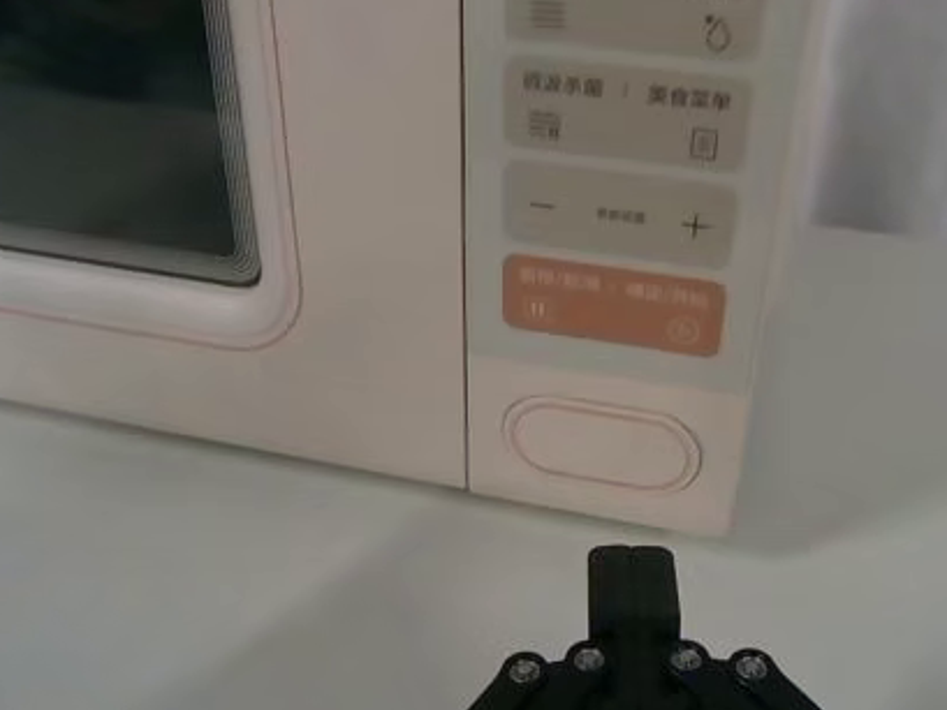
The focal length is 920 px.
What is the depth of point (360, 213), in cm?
24.6
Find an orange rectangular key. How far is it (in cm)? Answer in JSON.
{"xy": [614, 308], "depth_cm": 24.1}
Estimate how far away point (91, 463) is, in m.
0.30
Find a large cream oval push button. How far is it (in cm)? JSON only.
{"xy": [605, 442], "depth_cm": 26.3}
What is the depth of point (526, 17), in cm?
21.1
